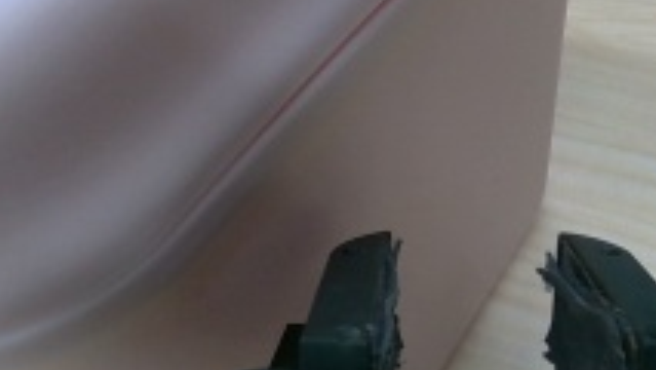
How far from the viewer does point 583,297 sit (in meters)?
0.086

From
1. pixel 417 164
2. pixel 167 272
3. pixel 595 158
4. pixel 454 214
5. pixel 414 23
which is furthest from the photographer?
pixel 595 158

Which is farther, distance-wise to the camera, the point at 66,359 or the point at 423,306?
the point at 423,306

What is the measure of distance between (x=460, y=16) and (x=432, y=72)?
1.2cm

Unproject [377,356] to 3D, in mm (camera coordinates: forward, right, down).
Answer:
(75, 6, 19)

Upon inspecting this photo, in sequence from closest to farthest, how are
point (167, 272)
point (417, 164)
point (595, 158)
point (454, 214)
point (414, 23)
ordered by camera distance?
point (167, 272)
point (414, 23)
point (417, 164)
point (454, 214)
point (595, 158)

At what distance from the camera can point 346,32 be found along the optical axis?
0.083 metres

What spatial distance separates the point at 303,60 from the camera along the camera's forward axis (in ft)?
0.321

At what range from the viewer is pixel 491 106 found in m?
0.158

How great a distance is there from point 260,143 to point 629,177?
181 mm

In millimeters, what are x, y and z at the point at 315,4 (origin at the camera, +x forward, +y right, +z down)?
(90, -1, -23)

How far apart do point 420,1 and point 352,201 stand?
0.031 metres

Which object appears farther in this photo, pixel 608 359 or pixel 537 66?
pixel 537 66

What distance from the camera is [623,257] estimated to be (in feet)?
0.300

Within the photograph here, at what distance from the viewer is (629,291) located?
8.1 centimetres

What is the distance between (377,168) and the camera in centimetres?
10.7

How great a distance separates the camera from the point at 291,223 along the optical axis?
91 mm

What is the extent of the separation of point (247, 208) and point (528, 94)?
0.114 meters

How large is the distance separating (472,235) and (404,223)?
0.049 meters

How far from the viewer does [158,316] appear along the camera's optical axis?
0.081 metres

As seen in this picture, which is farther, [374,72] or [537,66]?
[537,66]

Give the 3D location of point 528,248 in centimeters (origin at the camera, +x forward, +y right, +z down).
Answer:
(20.9, 6.5, 2.0)

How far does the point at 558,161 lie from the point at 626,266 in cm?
15.0
